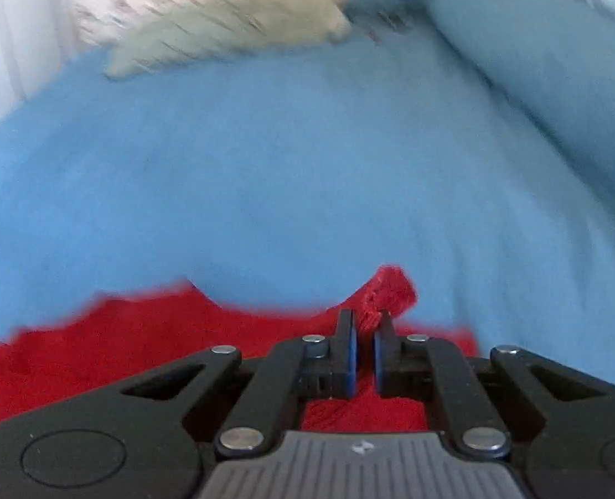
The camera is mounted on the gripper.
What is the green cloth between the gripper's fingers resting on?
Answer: The cloth between the fingers is red, not green, and it rests on a blue fabric surface.
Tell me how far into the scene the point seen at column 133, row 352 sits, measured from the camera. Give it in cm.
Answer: 24.0 cm.
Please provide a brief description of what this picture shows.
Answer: A dark robotic gripper pinches a fold of red cloth that lies on a blue fabric-covered surface, with a pale cushion-like object blurred in the background.
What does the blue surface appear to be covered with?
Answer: Woven fabric
